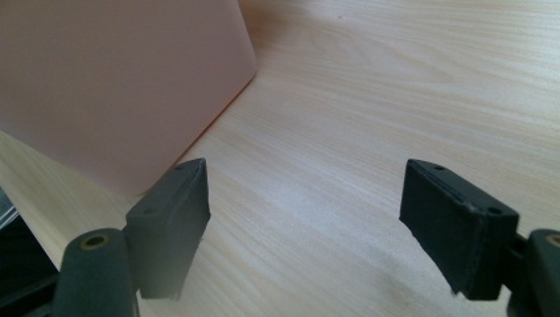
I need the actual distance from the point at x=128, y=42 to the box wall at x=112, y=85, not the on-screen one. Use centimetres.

2.2 centimetres

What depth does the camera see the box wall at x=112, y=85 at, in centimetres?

14.2 centimetres

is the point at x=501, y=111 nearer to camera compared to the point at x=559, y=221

no

